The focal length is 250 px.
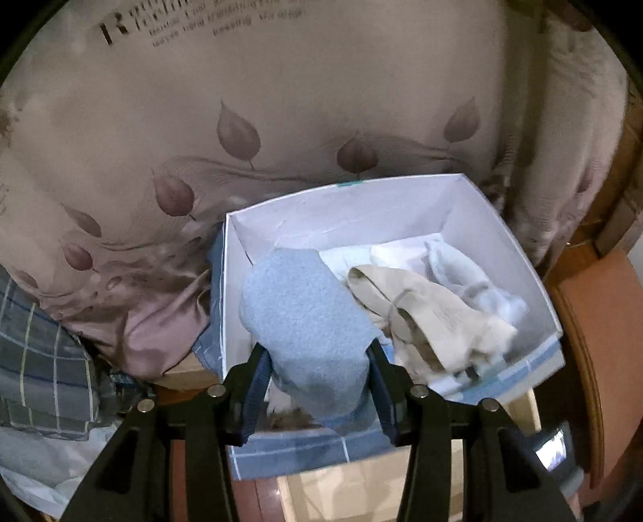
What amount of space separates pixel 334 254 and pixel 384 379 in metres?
0.260

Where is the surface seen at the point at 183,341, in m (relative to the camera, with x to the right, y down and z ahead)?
(-0.317, 0.152, 0.505)

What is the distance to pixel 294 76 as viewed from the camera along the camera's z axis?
19.8cm

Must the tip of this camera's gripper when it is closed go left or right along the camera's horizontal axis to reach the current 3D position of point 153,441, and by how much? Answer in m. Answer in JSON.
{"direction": "left", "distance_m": 0.048}

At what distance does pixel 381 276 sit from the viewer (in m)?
0.223

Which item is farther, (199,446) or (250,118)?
(250,118)

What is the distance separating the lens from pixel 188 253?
1.429ft

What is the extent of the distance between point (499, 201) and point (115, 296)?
90.4 centimetres

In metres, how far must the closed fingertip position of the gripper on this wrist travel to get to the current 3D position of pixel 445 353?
0.086

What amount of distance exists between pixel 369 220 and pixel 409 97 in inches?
6.78

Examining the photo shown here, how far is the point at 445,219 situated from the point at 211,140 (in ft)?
1.119

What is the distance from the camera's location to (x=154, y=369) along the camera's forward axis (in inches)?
19.12

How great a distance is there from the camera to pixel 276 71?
191mm

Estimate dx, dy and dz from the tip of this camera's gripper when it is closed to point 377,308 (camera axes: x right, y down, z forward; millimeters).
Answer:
(53, -6, 87)

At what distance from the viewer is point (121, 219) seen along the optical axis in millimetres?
284

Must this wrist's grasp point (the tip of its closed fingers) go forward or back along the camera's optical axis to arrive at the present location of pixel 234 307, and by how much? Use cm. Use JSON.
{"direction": "forward", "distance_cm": 7.9}

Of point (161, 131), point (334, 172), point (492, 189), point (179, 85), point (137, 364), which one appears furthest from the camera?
point (137, 364)

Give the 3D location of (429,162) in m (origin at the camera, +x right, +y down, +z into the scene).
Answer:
(0.169, -0.173, 0.320)

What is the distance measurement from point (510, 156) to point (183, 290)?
29.02 inches

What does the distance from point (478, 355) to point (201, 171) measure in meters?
0.383

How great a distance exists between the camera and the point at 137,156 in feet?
0.747

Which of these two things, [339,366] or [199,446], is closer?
[199,446]

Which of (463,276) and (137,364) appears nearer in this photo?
(463,276)

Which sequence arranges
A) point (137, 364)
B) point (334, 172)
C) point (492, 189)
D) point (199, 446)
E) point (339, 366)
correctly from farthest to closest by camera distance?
point (137, 364), point (492, 189), point (334, 172), point (339, 366), point (199, 446)

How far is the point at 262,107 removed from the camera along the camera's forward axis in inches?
8.97

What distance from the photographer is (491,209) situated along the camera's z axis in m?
0.221

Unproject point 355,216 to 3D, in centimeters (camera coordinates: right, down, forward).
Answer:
(4.6, -7.5, 29.9)
